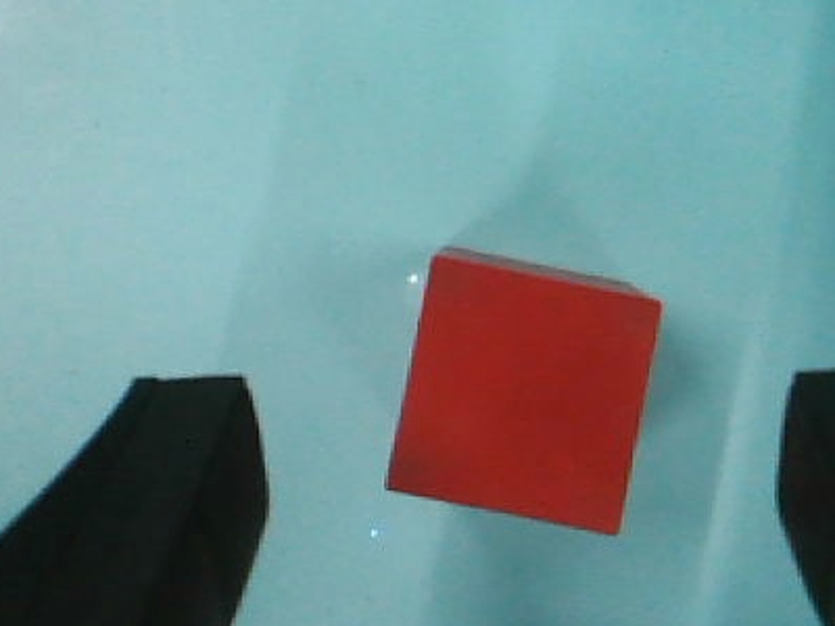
> Width across the red cube seen at <533, 355>, please. Give it in meters. Answer in a sentence.
To fit around the red cube seen at <533, 355>, the fingers should spread 0.035 m.
> For this image, determine the depth of the red cube seen at <533, 355>. Give it in meters. Answer in a sentence.
The photo places the red cube seen at <533, 355> at a depth of 0.154 m.
